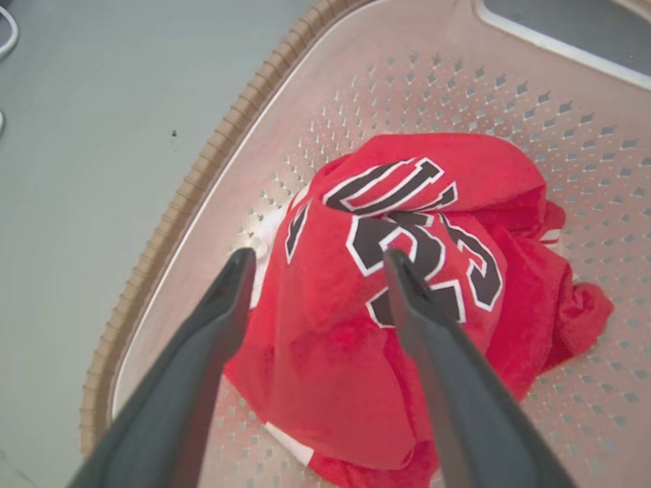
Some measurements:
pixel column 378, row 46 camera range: 180 millimetres
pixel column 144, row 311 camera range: 158 millimetres
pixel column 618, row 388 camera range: 159 millimetres
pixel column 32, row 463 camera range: 319 millimetres
